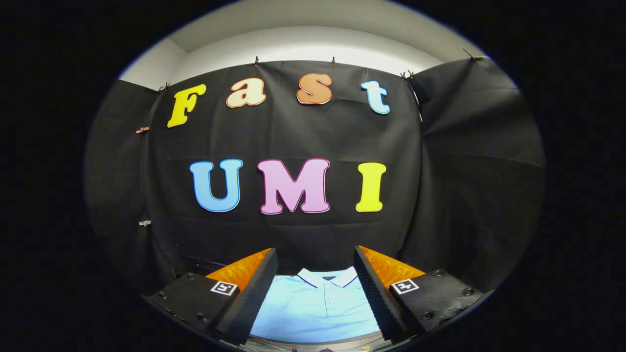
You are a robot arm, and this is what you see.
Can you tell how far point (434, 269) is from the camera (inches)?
23.6 in
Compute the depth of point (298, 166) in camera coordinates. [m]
0.782 m
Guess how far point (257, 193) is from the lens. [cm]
75.5 cm
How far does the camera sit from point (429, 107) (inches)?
29.3 in
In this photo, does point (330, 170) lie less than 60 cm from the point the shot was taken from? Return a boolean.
False
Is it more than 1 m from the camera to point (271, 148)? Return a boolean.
False
